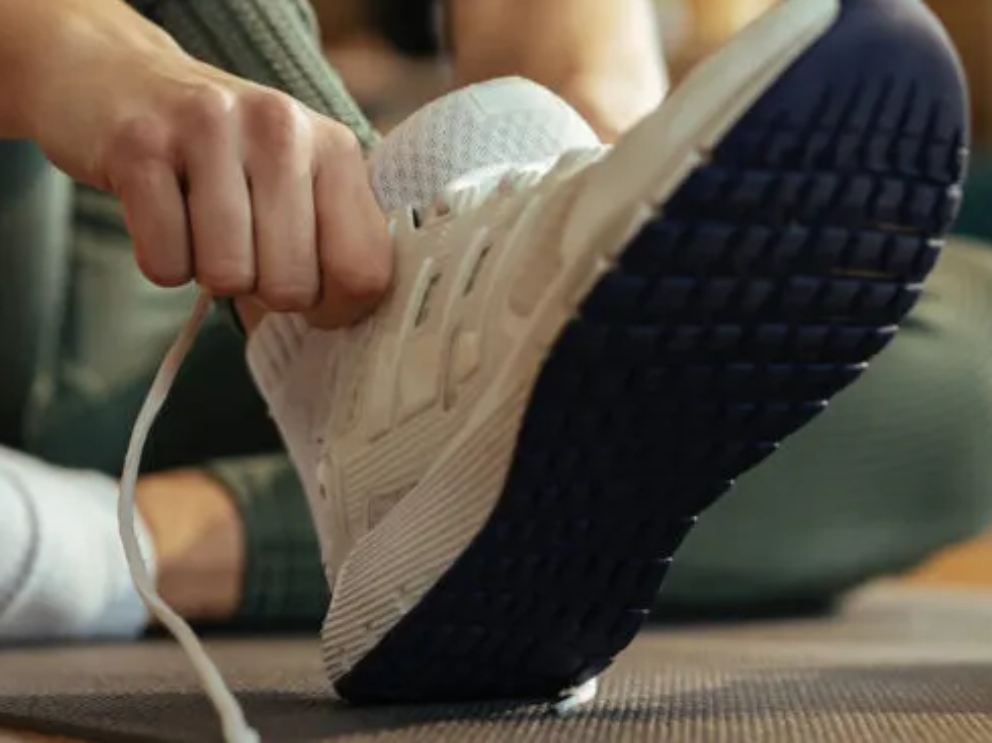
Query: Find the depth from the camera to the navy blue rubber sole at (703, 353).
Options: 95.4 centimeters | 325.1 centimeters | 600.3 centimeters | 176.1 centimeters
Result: 95.4 centimeters
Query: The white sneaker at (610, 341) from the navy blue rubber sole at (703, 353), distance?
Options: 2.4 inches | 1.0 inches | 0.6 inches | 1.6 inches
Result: 1.0 inches
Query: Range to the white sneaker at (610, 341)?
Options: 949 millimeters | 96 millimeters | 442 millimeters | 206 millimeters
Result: 949 millimeters
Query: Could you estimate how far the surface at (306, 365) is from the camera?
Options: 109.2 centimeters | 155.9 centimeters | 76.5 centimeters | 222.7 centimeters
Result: 109.2 centimeters
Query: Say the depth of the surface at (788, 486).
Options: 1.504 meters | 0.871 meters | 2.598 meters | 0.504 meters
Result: 1.504 meters
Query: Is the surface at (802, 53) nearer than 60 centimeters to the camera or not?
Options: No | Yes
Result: No
